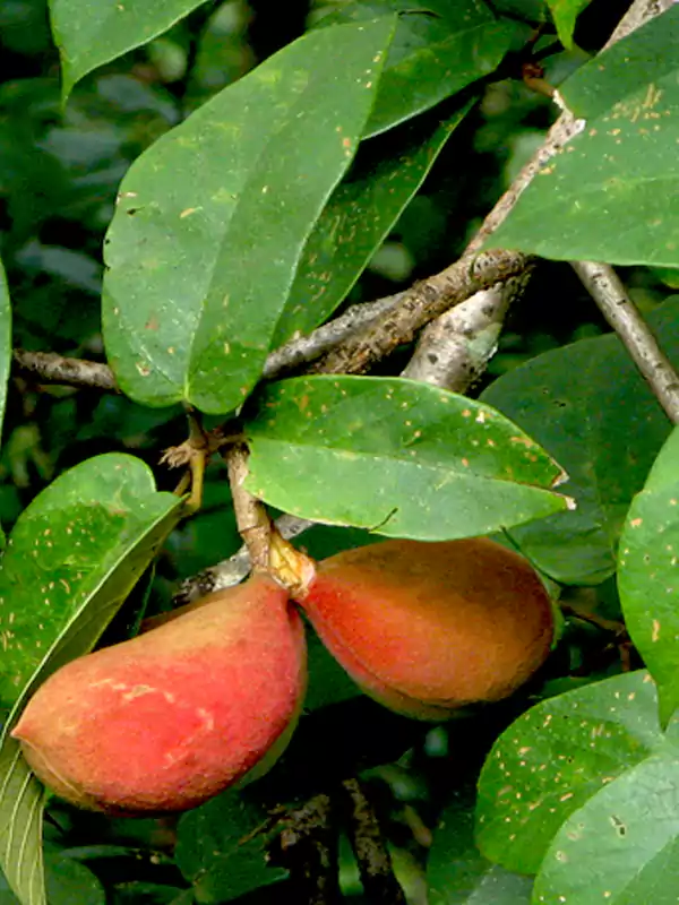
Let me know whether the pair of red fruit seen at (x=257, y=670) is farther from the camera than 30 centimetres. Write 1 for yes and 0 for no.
1
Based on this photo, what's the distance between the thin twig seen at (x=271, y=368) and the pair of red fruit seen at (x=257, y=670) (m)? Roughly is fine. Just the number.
0.15
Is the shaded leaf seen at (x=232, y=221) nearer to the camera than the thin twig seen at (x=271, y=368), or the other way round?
shaded leaf
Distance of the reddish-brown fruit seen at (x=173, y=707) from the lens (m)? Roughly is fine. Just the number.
0.56
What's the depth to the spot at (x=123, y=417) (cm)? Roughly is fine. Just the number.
94
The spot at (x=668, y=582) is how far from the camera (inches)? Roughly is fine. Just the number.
21
